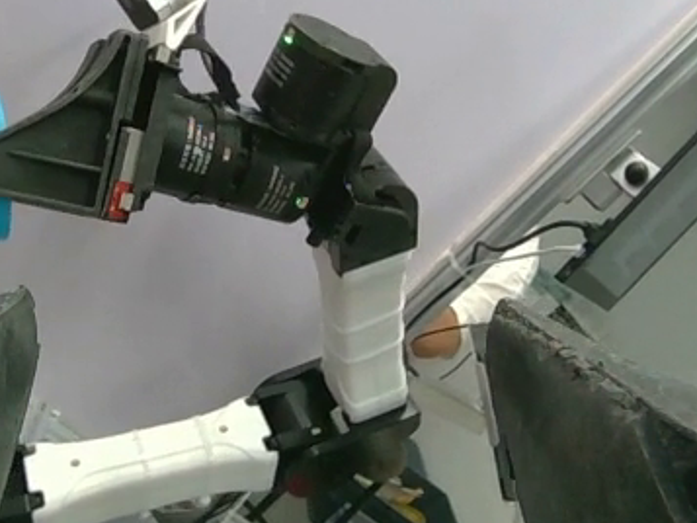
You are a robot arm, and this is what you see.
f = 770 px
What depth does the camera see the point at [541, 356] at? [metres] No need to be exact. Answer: That's 0.12 m.
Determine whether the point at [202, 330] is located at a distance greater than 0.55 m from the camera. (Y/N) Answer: Y
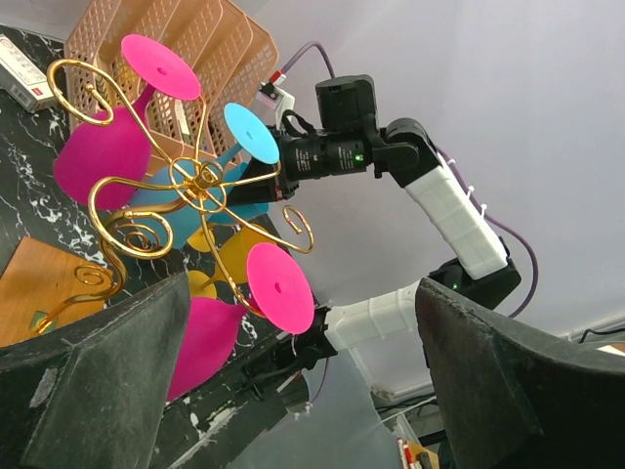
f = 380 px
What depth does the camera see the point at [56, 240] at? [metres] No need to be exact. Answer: That's 0.53 m.
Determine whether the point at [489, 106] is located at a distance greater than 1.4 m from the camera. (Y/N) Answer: N
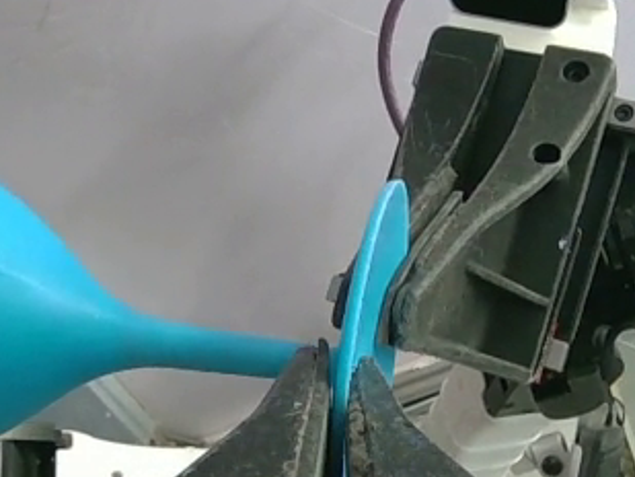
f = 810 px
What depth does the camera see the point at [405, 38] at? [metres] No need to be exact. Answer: That's 0.59 m.
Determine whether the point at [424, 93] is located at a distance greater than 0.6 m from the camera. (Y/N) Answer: N
